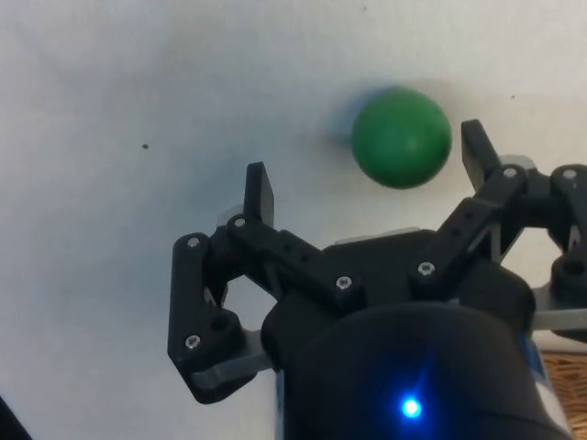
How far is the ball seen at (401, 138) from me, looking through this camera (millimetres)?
That's 226 millimetres.
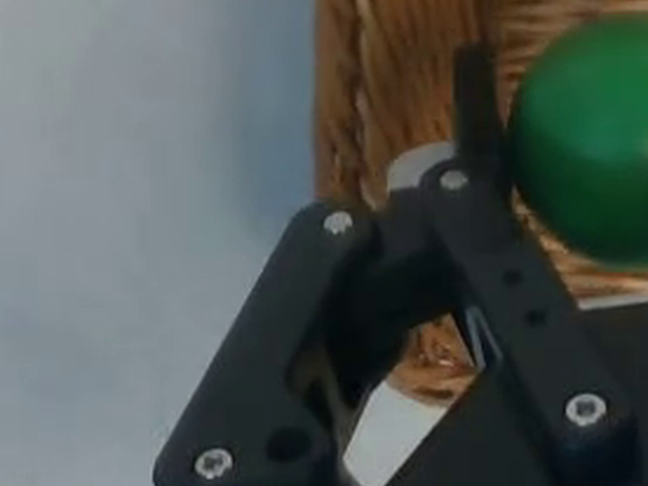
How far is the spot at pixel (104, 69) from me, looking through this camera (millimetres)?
That's 370 millimetres.
